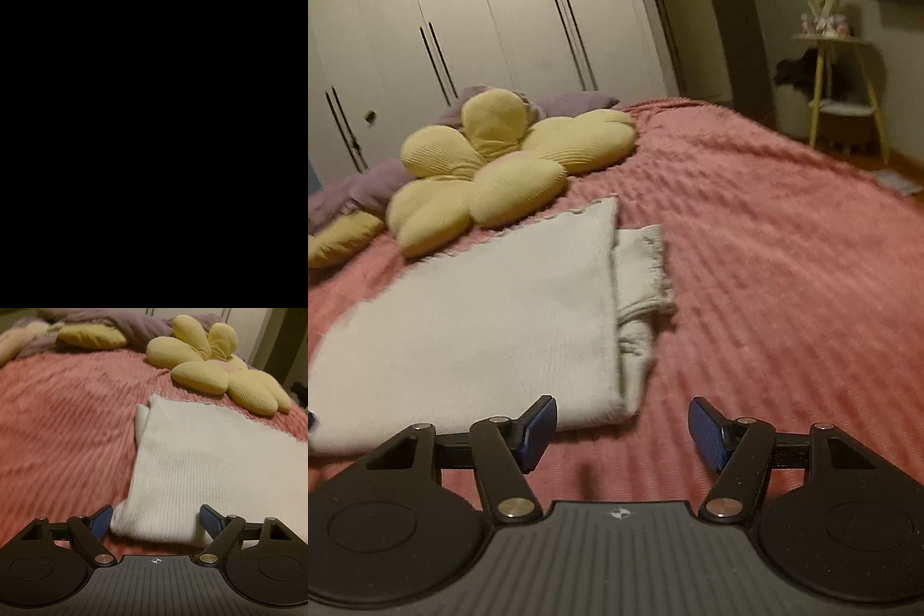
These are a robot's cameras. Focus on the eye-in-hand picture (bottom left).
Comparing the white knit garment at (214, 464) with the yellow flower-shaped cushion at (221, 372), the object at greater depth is the yellow flower-shaped cushion.
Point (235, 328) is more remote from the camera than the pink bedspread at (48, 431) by 1155 millimeters.
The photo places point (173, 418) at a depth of 265 millimeters.
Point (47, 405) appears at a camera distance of 280 millimeters.
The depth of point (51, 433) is 241 millimeters.
